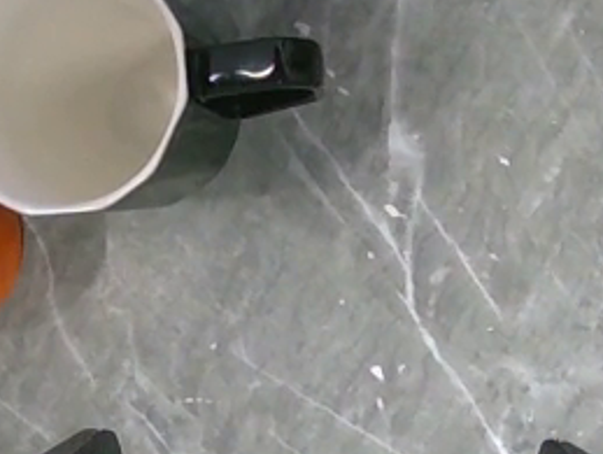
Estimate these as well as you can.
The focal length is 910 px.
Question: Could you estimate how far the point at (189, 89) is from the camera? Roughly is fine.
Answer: Roughly 11 inches.

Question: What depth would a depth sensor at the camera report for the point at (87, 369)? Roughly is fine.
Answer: Roughly 16 inches.

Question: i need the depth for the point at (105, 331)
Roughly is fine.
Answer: Roughly 16 inches.

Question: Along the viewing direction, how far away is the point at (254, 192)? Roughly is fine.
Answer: Roughly 15 inches.

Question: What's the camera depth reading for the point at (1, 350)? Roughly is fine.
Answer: Roughly 16 inches.

